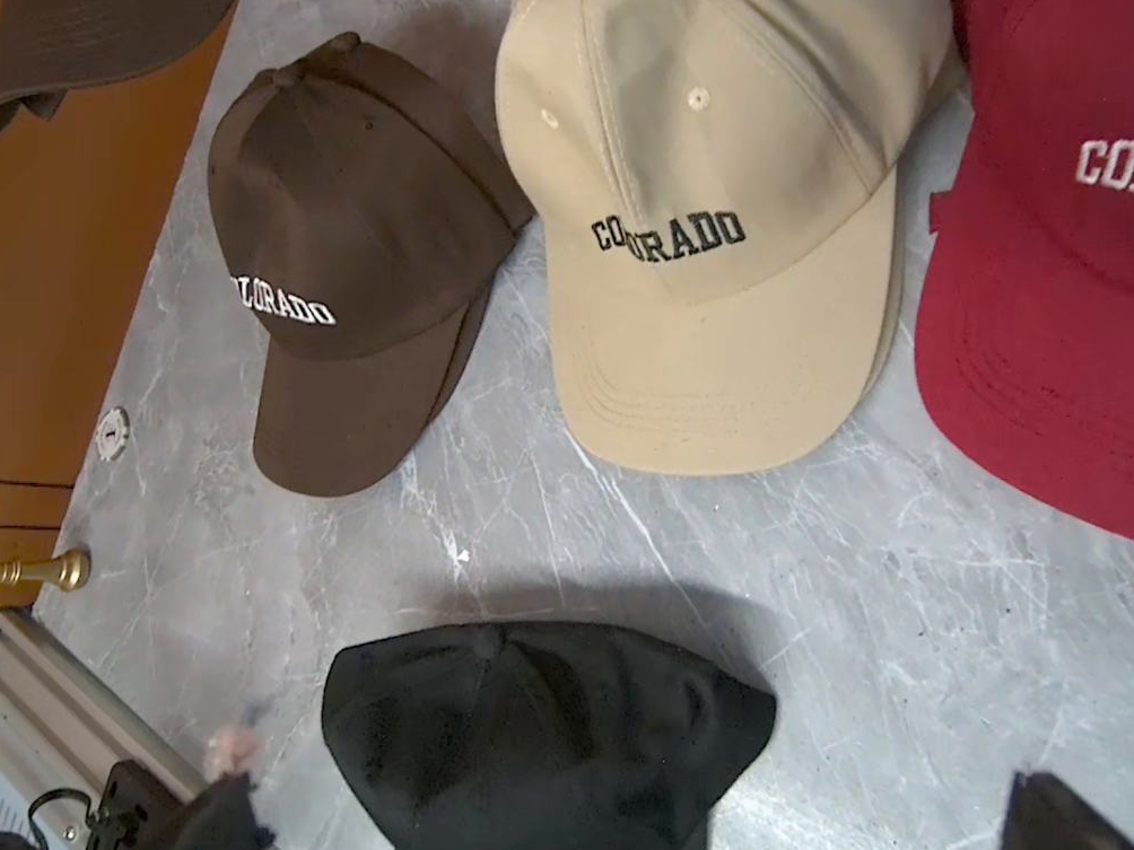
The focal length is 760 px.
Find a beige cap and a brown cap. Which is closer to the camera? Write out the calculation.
Beige cap: at (725, 42), depth ≈ 29.0 cm
Brown cap: at (372, 211), depth ≈ 38.7 cm
Depths: 29.0 < 38.7
Closer to the camera: beige cap
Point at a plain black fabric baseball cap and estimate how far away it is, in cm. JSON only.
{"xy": [537, 752], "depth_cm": 30.8}
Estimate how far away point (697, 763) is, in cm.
32.4
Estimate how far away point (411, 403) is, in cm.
45.4
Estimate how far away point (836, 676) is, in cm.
33.2
